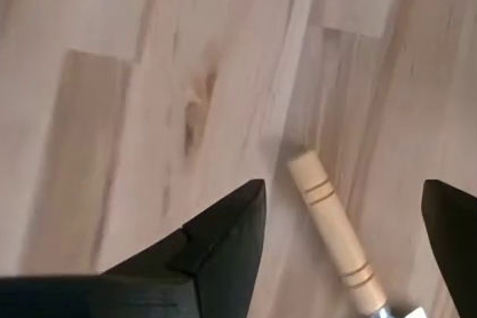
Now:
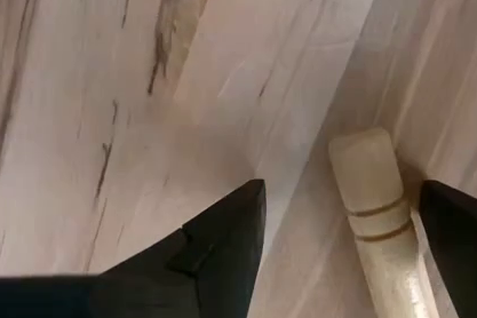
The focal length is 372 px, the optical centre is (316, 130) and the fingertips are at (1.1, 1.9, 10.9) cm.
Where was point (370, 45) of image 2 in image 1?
[293, 111]
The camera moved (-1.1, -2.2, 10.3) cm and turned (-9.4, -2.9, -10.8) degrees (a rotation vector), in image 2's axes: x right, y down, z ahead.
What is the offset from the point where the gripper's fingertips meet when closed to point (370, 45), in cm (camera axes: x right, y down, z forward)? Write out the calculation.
Same point in image 1: (293, 111)
Lens distortion: small
With the camera's turn undone = (293, 111) rotated by (9.4, 2.9, 10.8) degrees = (321, 47)
Shift in x = 321 − 370 = -49 px
Pixels from centre = 321 − 316 = 5 px
Depth = (focal length × move right − pixels from centre × move ahead) ÷ shift = (372 × (-1.1) − 5 × 10.3) ÷ (-49) = (-409.2 − 51.5) ÷ (-49) = -460.7 ÷ (-49) = 9.4 cm
Right of the camera = (x − centre x) × depth ÷ focal length = (370 − 316) × 9.4 ÷ 372 = 1.4 cm
Down from the camera = (y − centre y) × depth ÷ focal length = (45 − 130) × 9.4 ÷ 372 = -2.1 cm
Offset = (right, down, depth) − fingertips = (1.4, -2.1, 9.4) − (1.1, 1.9, 10.9) = (0.3, -4.0, -1.5) cm
Between the fingers? no
